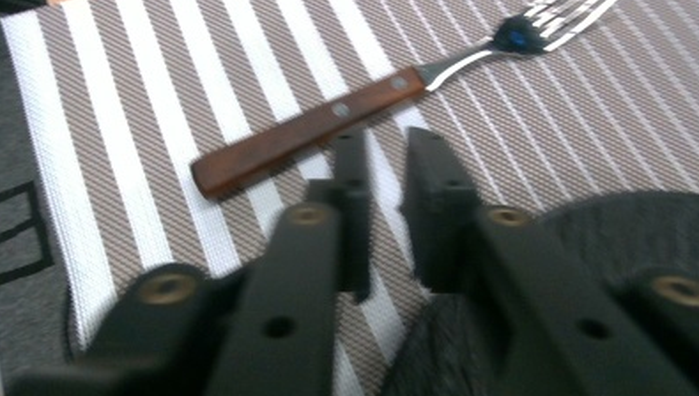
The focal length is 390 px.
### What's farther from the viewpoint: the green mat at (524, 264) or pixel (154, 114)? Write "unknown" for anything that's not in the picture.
unknown

### What's the depth of pixel (61, 94) in this frame? Measure in mm. Digits only.
161

### Distance of pixel (78, 234) from the lens? Measure in mm. Digits only.
144

### Is a dark round woven mat in the frame?
Yes

### Where in the image can you see the striped placemat? Write "unknown" for anything that's not in the picture.
(161, 91)

